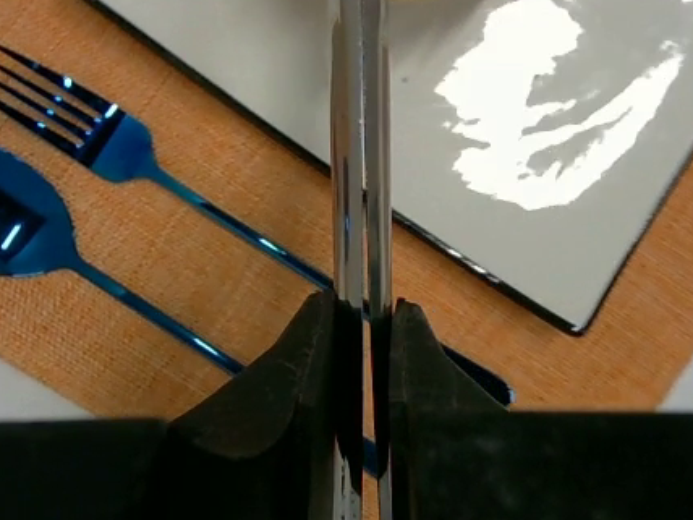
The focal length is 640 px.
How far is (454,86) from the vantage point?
209 mm

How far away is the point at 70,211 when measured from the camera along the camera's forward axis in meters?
0.220

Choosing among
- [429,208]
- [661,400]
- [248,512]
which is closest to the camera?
[248,512]

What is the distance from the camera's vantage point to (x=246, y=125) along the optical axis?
21.9 centimetres

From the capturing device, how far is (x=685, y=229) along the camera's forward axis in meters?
0.226

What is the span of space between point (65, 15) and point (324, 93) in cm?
9.0

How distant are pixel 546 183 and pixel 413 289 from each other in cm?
5.9

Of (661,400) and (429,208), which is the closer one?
(429,208)

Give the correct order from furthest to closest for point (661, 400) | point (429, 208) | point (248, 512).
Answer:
point (661, 400) > point (429, 208) > point (248, 512)

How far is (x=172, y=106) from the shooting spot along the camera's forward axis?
0.218m

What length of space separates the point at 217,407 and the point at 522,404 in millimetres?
169

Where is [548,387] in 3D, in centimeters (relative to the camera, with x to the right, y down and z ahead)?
(7.5, 4.7, 23.0)

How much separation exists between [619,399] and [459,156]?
0.362 ft

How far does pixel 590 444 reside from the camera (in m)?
0.032

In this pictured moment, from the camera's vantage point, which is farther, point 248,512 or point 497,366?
point 497,366

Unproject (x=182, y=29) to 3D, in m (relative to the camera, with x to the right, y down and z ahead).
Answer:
(-0.052, -0.073, 0.202)

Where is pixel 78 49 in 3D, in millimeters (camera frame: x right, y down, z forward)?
(-89, -71, 216)

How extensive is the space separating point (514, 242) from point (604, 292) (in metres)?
0.037

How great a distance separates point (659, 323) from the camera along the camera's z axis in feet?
0.752

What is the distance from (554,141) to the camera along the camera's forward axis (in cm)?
21.2

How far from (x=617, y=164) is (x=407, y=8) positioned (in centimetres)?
9.0

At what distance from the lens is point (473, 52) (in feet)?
0.686
